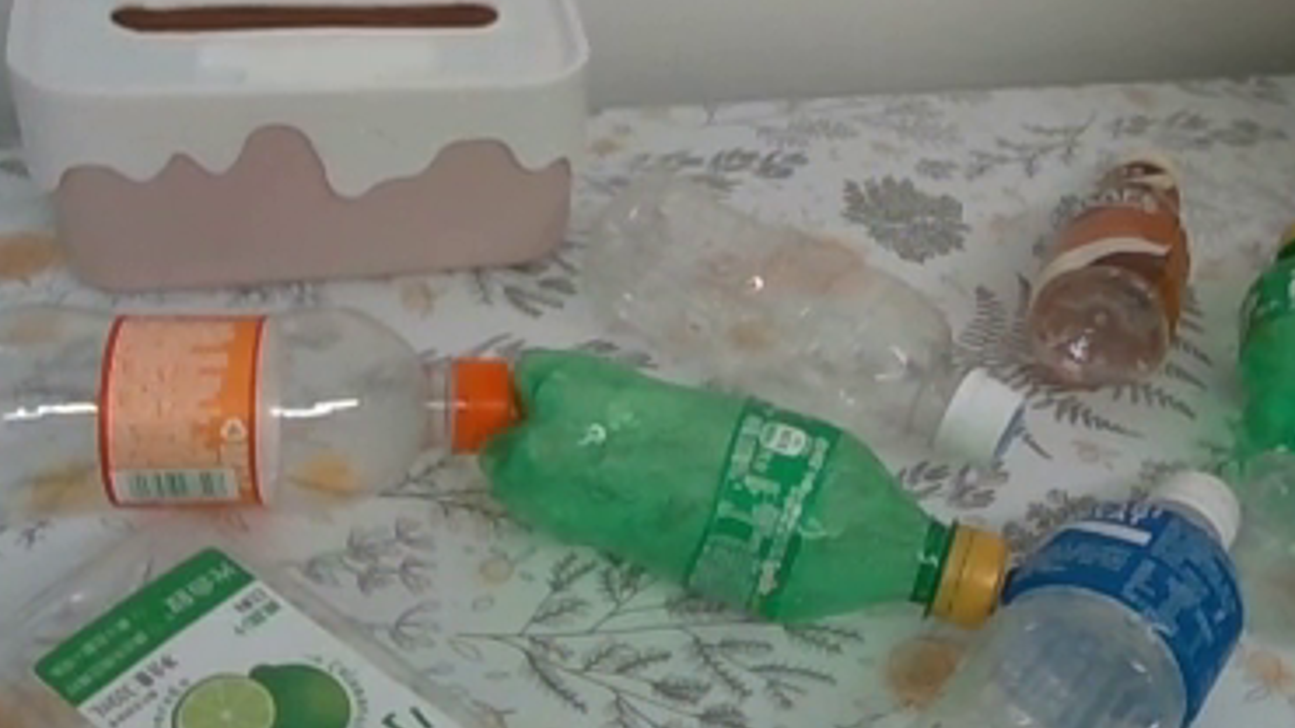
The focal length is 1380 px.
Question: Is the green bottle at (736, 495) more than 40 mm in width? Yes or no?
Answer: yes

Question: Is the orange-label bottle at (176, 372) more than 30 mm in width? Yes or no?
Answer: yes

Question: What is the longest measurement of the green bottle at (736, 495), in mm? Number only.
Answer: 154

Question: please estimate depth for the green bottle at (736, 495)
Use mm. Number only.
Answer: 403

